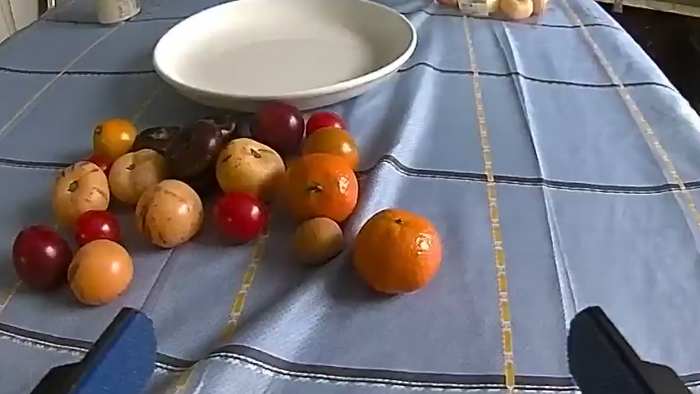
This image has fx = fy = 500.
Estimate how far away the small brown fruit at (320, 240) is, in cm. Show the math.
Real span ~ 3.1 cm
Endpoints: (292, 248), (343, 234)
Apparent span = sqrt((343 - 292)**2 + (248 - 234)**2) = 53 px
Distance = focal length * real span / apparent span = 500 * 3.1 / 53 = 29.2 cm
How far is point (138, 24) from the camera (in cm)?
63.0
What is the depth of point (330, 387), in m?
0.232
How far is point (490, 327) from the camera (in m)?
0.260
